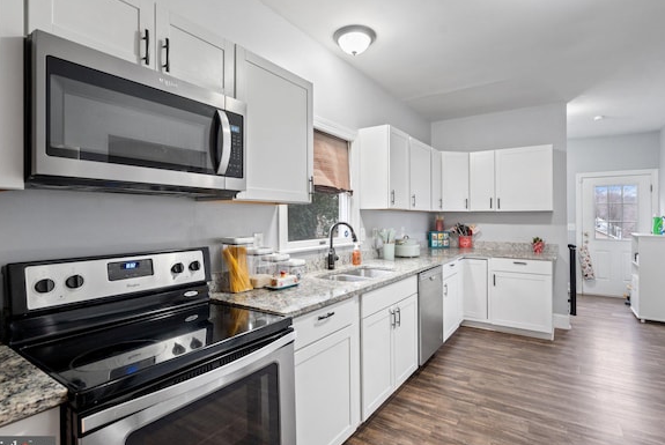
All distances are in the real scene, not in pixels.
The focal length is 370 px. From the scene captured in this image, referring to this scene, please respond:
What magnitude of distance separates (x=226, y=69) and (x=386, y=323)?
1757mm

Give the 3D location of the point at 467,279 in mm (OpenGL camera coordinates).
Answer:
(1536, -640, -4124)

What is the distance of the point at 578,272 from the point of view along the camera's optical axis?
238 inches

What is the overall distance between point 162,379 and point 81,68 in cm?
99

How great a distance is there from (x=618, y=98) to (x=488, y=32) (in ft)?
8.34

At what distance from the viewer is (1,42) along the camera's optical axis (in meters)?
1.07

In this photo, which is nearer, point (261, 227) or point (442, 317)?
point (261, 227)

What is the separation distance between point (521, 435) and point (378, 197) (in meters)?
2.01

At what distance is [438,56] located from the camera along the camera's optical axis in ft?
9.91

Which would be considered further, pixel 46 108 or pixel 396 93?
pixel 396 93

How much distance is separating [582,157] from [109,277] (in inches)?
278

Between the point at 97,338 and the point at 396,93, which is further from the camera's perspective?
the point at 396,93

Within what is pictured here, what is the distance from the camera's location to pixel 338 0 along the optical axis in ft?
7.51

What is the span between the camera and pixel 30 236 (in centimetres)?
137

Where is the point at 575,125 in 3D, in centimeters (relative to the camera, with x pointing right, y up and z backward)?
(356, 142, -523)

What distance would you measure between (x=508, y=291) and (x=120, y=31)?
3.94 metres

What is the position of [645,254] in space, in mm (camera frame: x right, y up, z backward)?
(3857, -397, -4391)

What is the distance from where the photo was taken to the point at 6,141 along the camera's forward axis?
1.07 metres

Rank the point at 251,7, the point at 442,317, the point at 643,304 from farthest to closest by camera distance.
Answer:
the point at 643,304, the point at 442,317, the point at 251,7

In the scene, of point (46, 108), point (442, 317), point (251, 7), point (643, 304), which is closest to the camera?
point (46, 108)

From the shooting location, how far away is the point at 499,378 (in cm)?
289

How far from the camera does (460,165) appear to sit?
4515 mm

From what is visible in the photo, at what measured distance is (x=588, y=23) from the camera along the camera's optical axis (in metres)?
2.47
